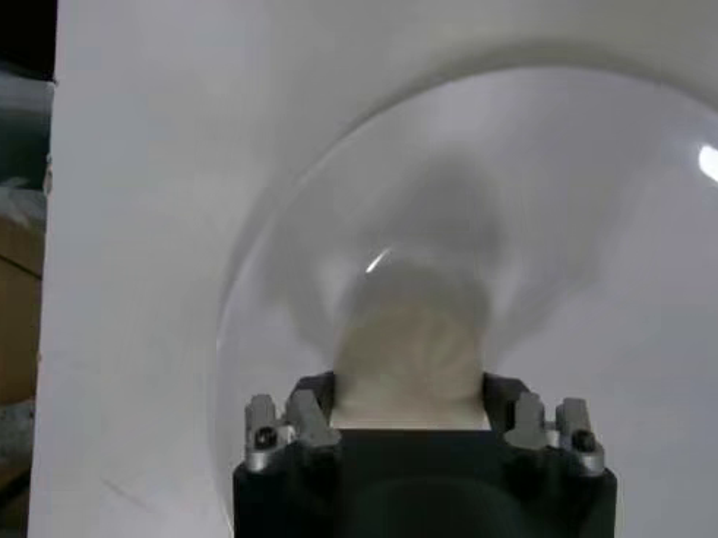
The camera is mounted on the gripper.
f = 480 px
<question>How far away from the viewer does pixel column 478, row 66 sit?</question>
<answer>23.6cm</answer>
<question>Is the gap between the camera and pixel column 100, row 211 smaller than 50cm?</question>
<answer>Yes</answer>
<question>I need to know: is pixel column 125, row 65 over 18cm from the camera?</question>
<answer>Yes</answer>
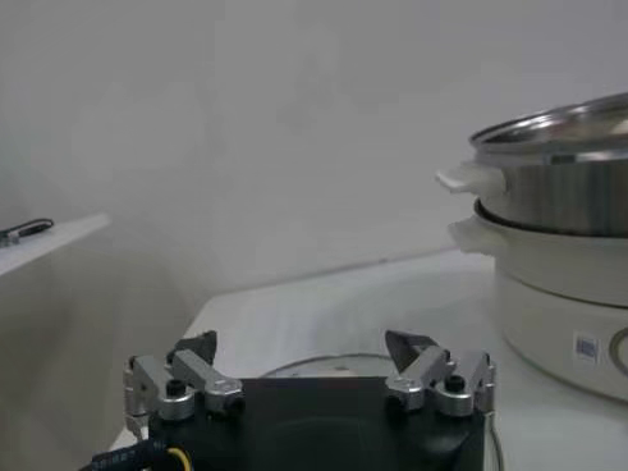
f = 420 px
<question>How far away from the viewer does pixel column 326, row 301 sit?</question>
<answer>66.8cm</answer>
<question>Is the gap between the camera and pixel column 83, row 435 smaller than 200cm?</question>
<answer>Yes</answer>
<question>I need to know: is pixel column 493, row 430 over 70cm from the camera?</question>
<answer>No</answer>
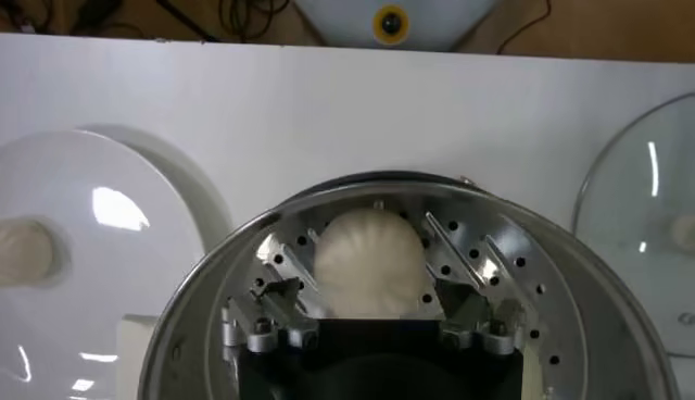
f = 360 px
<question>How far away from the viewer does pixel column 614, row 335 sit?</question>
<answer>21.3cm</answer>
<question>Is the gap between the camera and pixel column 670, row 27 smaller than 210cm?</question>
<answer>Yes</answer>
<question>I need to know: is pixel column 88, row 128 over 20cm from the camera?</question>
<answer>Yes</answer>
